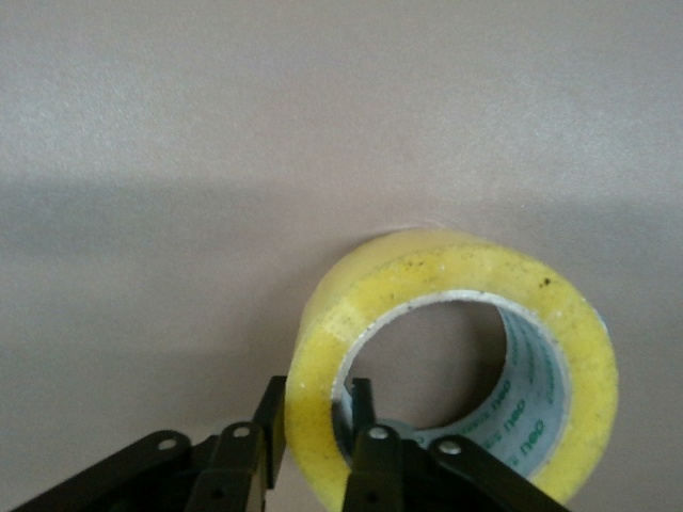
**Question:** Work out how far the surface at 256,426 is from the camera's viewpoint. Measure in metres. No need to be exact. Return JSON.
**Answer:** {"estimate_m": 0.12}

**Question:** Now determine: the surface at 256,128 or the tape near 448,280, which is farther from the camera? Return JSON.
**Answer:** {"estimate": "surface at 256,128"}

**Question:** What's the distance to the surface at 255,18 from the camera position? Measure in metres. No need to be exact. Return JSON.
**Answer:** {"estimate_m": 0.15}

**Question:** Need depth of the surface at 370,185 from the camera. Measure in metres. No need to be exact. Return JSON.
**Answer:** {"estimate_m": 0.16}

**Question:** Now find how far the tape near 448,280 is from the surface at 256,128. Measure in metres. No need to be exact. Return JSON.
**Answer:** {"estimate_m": 0.09}

